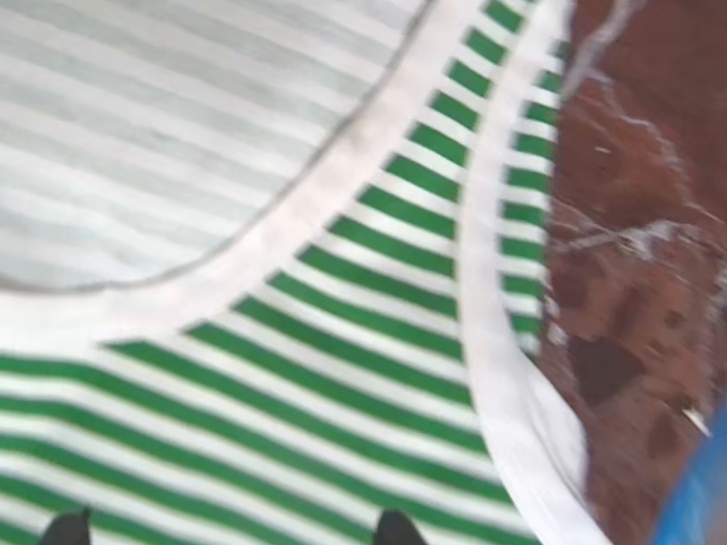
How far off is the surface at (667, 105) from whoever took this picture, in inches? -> 10.9 in
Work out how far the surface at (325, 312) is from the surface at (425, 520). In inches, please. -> 2.0 in
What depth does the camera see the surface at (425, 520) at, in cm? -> 19.1 cm
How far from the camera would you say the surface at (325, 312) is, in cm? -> 18.5 cm
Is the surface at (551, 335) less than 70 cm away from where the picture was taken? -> yes
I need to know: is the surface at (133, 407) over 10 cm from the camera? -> yes
